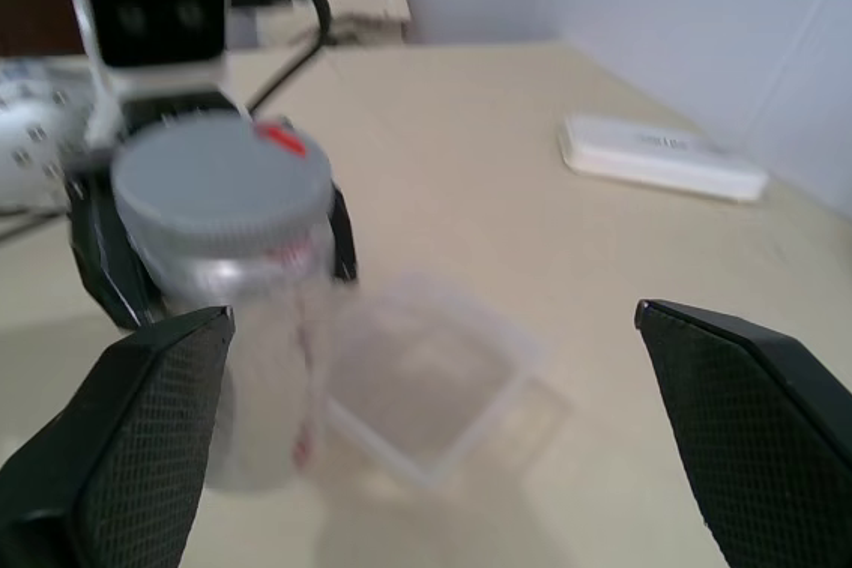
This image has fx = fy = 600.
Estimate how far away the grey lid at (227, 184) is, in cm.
13.2
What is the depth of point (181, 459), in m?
0.079
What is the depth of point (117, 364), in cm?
7.4
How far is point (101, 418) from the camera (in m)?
0.065
